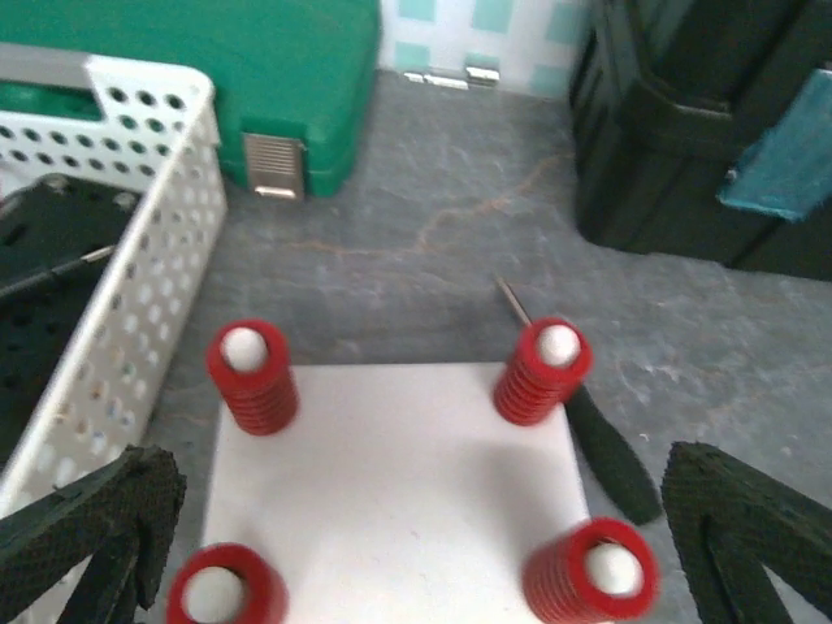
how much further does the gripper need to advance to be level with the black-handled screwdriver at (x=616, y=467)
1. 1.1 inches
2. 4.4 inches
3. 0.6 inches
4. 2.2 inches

2. 4.4 inches

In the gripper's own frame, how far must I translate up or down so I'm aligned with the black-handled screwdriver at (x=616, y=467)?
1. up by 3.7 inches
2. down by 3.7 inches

2. down by 3.7 inches

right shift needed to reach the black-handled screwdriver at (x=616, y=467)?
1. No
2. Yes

2. Yes

